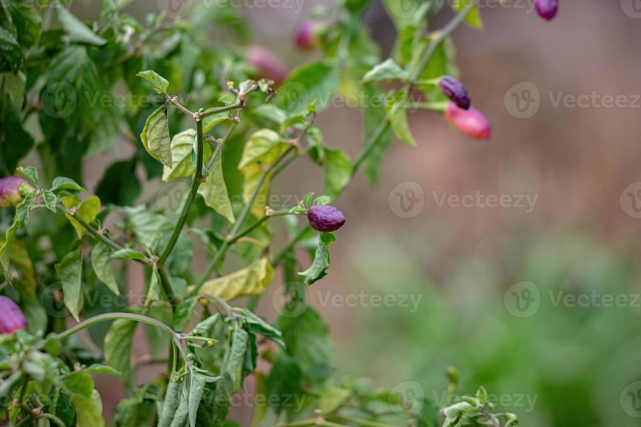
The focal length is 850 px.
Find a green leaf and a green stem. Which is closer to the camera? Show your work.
Green leaf: pixel (74, 89), depth ≈ 42.8 cm
Green stem: pixel (189, 196), depth ≈ 36.4 cm
Comparison: 36.4 < 42.8
Closer to the camera: green stem
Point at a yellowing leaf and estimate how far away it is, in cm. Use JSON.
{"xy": [241, 282], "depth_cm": 41.9}
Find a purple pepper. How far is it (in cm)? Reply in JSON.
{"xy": [325, 218], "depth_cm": 35.5}
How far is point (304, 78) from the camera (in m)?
0.508
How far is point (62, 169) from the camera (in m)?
0.479
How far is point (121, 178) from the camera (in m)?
0.483
